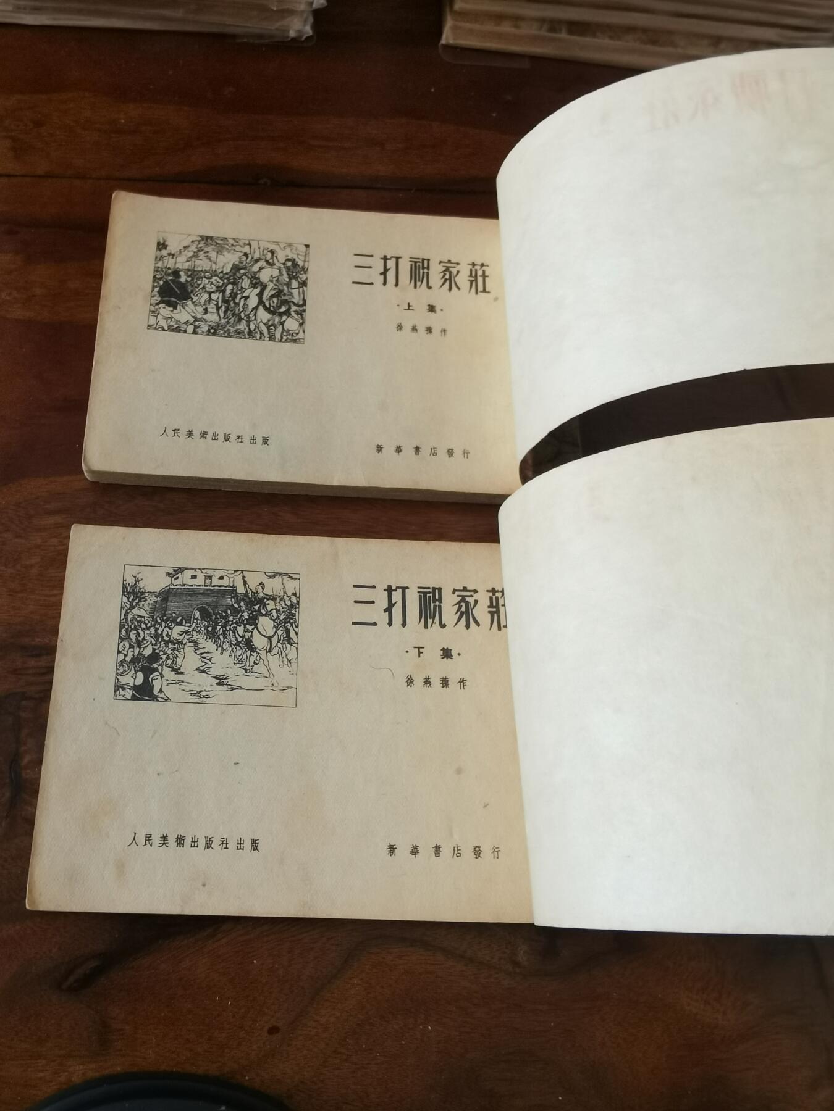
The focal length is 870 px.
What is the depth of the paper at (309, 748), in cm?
24.1
